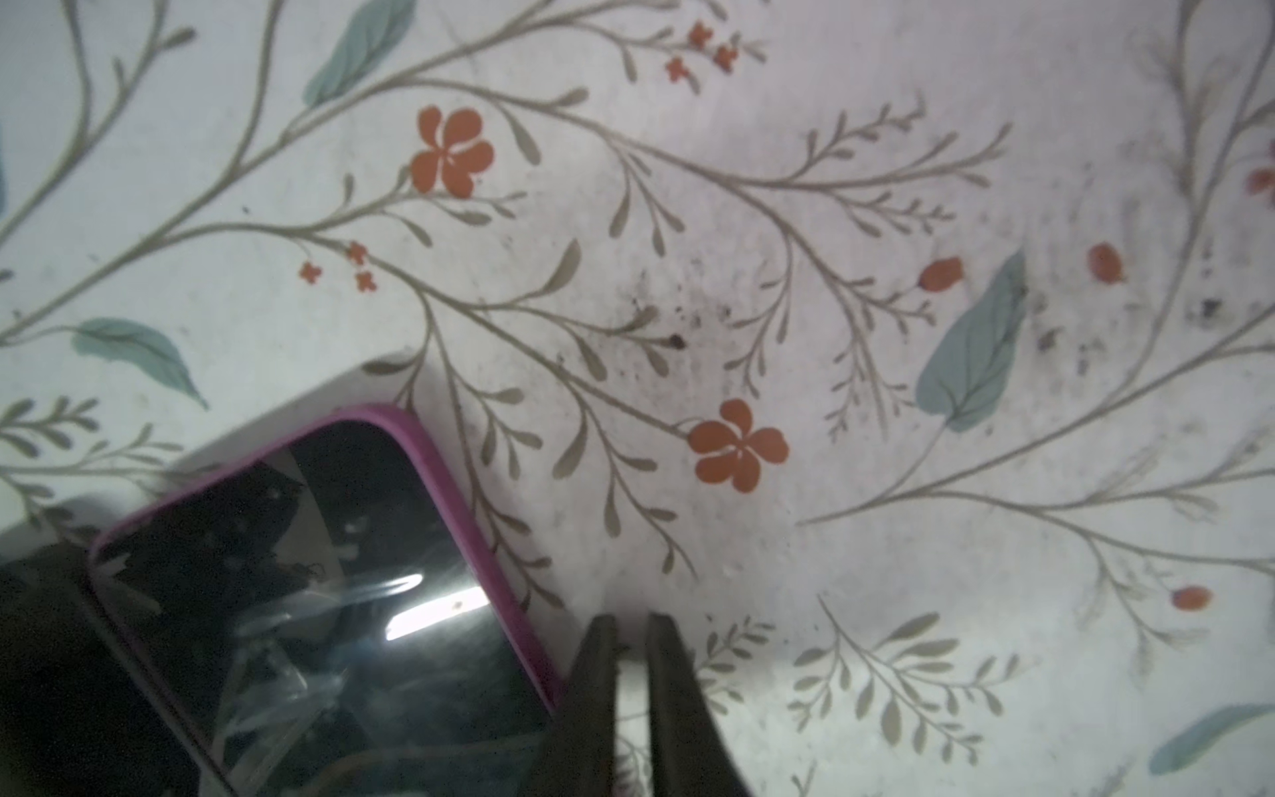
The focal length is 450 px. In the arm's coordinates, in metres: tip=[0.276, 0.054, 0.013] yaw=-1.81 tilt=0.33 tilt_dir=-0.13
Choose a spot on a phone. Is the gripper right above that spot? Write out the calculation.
Phone: pixel (307, 602)
Spot straight below the gripper: (629, 631)
Error right in the image: about -0.062 m
Error up in the image: about 0.013 m
Image right, in the arm's axes = (cos(yaw), sin(yaw)) = (cos(-1.81), sin(-1.81)) = (-0.237, -0.972)
Image up, in the arm's axes = (-sin(yaw), cos(yaw)) = (0.972, -0.237)
Move = error right * image right + error up * image up = -0.062 * (-0.237, -0.972) + 0.013 * (0.972, -0.237) = (0.027, 0.057) m
Goal = tip + move = (0.276, 0.054) + (0.027, 0.057) = (0.303, 0.111) m
Length of the move = sqrt(0.027^2 + 0.057^2) = 0.063 m
Lined up (within 0.02 m)? 0.063 >= 0.02, so no
